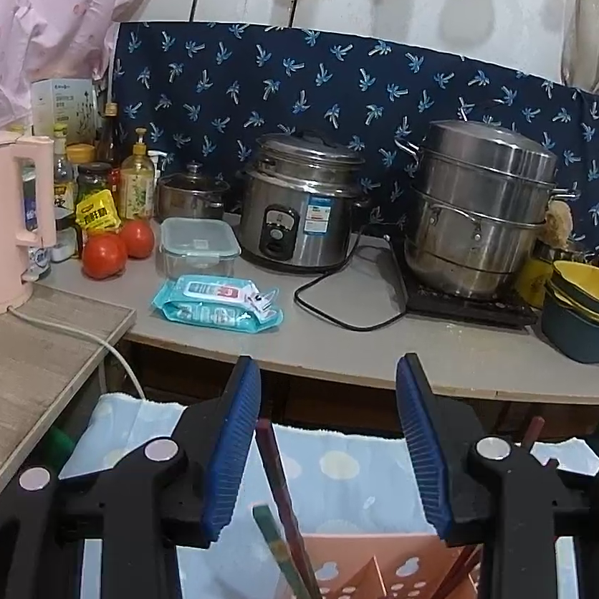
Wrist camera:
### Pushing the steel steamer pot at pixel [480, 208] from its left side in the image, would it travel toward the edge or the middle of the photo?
The edge

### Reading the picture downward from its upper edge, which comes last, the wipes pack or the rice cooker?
The wipes pack

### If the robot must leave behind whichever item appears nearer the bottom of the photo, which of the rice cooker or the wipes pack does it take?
The rice cooker

